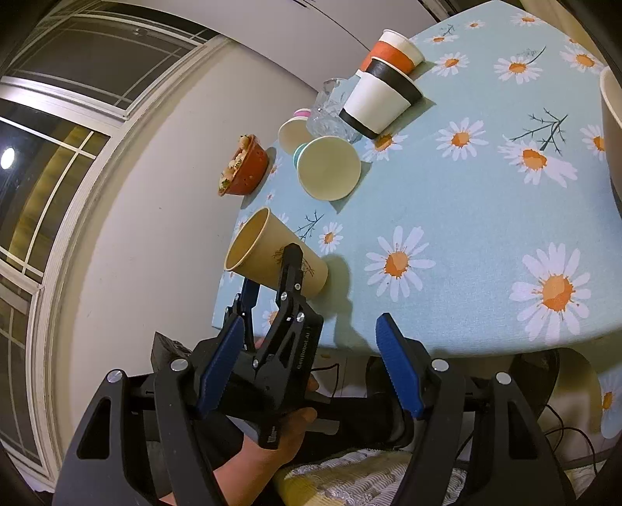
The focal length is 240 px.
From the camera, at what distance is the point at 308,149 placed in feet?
0.78

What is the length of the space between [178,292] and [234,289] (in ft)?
1.26

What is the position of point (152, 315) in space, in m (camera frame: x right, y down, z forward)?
(-0.508, 0.183, 0.643)

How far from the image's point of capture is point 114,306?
1.846ft

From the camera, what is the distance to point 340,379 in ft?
2.22

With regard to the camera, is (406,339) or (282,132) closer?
(406,339)

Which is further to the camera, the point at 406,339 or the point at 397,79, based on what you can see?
the point at 397,79

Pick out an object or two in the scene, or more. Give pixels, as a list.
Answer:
- glass (330,109)

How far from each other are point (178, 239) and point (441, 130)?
81.9 cm

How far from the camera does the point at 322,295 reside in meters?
0.25

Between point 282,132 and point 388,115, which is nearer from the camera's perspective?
point 388,115

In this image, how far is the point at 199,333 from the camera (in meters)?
0.73

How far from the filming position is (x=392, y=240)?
203 mm

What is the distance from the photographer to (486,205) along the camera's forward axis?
0.449 ft

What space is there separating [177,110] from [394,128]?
101.0cm

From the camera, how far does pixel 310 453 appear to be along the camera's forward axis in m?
0.32

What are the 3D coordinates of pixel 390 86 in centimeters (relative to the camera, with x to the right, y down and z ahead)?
(8.8, -18.5, 19.6)

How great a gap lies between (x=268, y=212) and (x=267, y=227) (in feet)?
0.06
